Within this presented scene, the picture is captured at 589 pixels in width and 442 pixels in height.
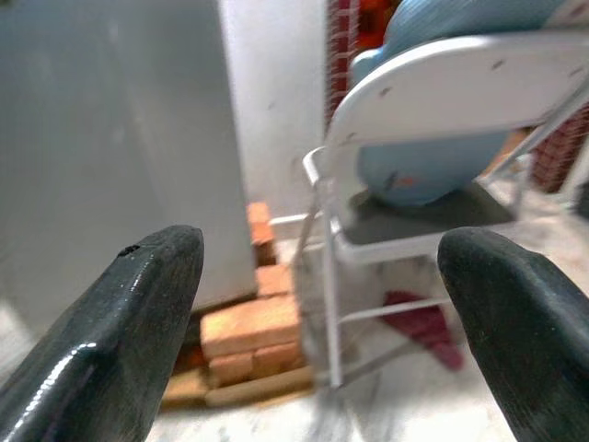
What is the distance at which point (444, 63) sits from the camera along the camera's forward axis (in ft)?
1.51

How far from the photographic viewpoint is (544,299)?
6.3 cm

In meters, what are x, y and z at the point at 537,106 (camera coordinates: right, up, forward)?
(0.392, 0.177, 0.586)

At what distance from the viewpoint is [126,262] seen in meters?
0.07

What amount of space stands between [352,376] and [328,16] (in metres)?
0.89

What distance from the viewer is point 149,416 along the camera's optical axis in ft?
0.23

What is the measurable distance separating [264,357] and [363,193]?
1.401 ft

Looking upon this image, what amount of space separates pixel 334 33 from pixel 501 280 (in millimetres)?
998

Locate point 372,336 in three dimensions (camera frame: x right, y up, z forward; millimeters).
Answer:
(208, -313, 970)

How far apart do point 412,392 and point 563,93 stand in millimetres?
675

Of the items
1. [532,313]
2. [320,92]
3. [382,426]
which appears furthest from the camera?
[320,92]

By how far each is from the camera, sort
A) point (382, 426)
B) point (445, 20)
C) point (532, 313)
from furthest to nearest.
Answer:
point (382, 426), point (445, 20), point (532, 313)

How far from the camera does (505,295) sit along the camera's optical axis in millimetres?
72

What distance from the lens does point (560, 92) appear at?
564mm

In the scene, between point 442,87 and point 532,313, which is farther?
point 442,87

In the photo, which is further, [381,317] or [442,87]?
[381,317]

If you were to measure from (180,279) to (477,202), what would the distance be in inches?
33.14

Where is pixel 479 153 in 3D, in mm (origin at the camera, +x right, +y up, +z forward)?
(370, 127, 730)

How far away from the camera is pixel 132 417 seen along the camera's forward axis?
0.210 ft

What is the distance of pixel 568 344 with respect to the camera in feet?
0.19

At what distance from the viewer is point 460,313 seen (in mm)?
90

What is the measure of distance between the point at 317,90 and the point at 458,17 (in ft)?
2.05

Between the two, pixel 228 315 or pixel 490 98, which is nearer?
pixel 490 98
